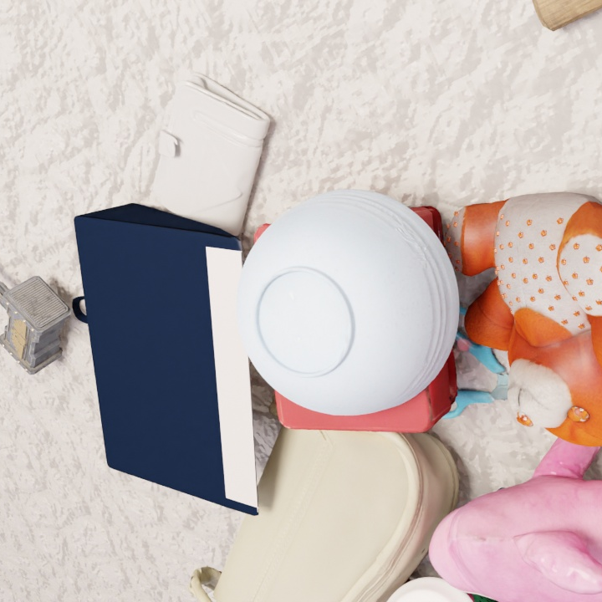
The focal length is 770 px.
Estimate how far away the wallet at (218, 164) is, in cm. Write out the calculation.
Opposite edges: (225, 87), (190, 219)
Real size ~ 10.8 cm
Size in the image = sqrt((225 - 190)**2 + (219 - 87)**2) = 137 px
Distance = focal length * real size / size in the image = 770 * 10.8 / 137 = 60.7 cm
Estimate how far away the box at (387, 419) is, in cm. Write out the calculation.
Opposite edges: (440, 215), (283, 426)
Real size ~ 19.3 cm
Size in the image = sqrt((440 - 283)**2 + (426 - 215)**2) = 263 px
Distance = focal length * real size / size in the image = 770 * 19.3 / 263 = 56.5 cm
